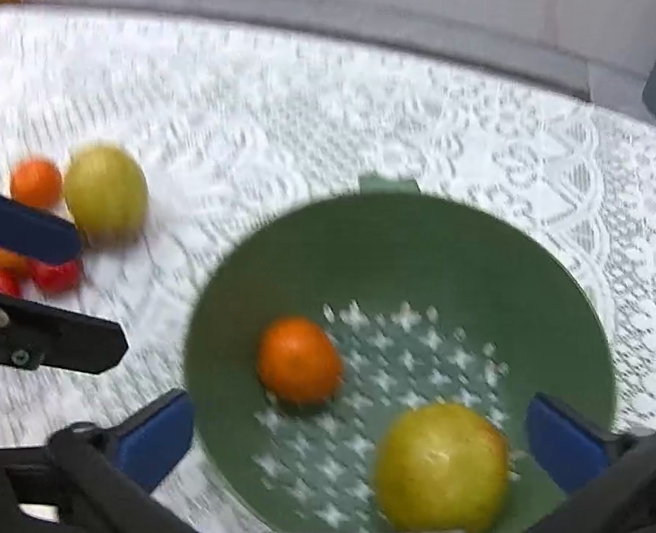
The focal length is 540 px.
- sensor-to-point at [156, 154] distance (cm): 44.3
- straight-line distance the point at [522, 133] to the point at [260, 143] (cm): 23.6
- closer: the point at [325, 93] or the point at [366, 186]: point at [366, 186]
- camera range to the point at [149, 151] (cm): 44.4
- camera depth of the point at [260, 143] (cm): 45.4
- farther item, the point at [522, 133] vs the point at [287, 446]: point at [522, 133]
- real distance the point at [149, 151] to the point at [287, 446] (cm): 27.9
